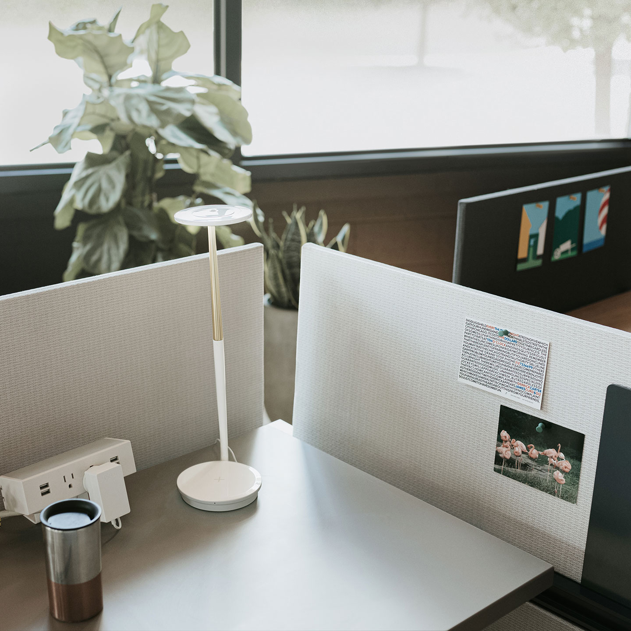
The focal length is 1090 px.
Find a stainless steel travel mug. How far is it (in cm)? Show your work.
Position in the image: (72, 559)
Edge pixels: (71, 500), (76, 621)
Apparent size = √((76 - 71)² + (621 - 500)²) = 121 px
Physical size ≈ 14.9 cm
Depth = focal length · physical size / apparent size = 1090 · 14.9 / 121 = 134.2 cm
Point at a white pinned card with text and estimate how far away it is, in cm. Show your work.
Position in the image: (503, 363)
Edge pixels: (463, 339), (543, 385)
Apparent size = √((543 - 463)² + (385 - 339)²) = 92 px
Physical size ≈ 12.8 cm
Depth = focal length · physical size / apparent size = 1090 · 12.8 / 92 = 151.7 cm
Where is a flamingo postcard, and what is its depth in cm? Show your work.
Position in the image: (539, 453)
Edge pixels: (498, 423), (578, 483)
Apparent size = √((578 - 498)² + (483 - 423)²) = 100 px
Physical size ≈ 13.7 cm
Depth = focal length · physical size / apparent size = 1090 · 13.7 / 100 = 149.3 cm
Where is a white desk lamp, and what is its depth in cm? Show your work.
Position in the image: (218, 473)
Edge pixels: (213, 207), (220, 508)
Apparent size = √((220 - 213)² + (508 - 207)²) = 301 px
Physical size ≈ 43.8 cm
Depth = focal length · physical size / apparent size = 1090 · 43.8 / 301 = 158.6 cm
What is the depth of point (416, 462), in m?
1.656
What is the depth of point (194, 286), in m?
1.686
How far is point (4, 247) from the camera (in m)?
3.105
